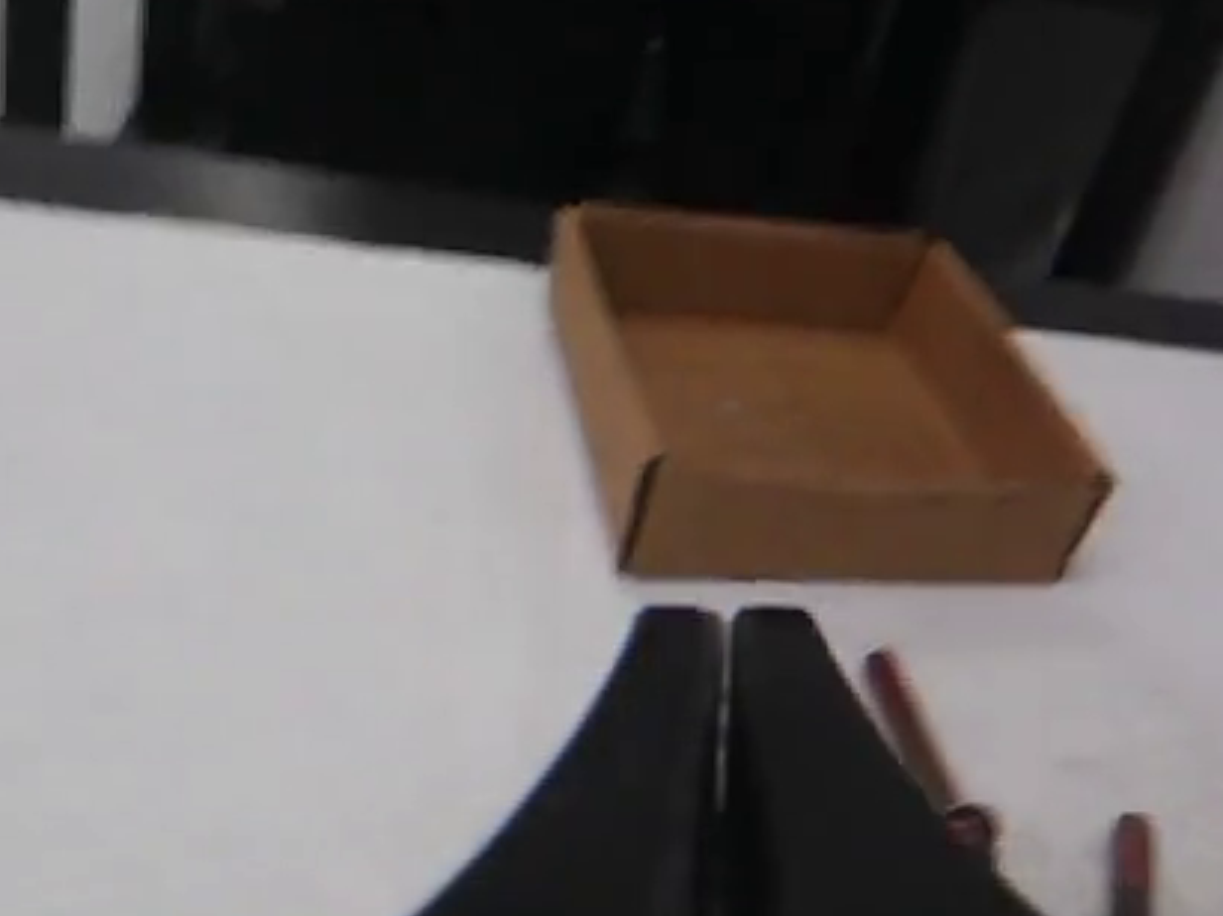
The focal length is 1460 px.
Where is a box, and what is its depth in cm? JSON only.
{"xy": [837, 524], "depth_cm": 42.8}
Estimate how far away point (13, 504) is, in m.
0.389
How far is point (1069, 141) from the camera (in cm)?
171.0
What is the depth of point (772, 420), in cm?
50.8
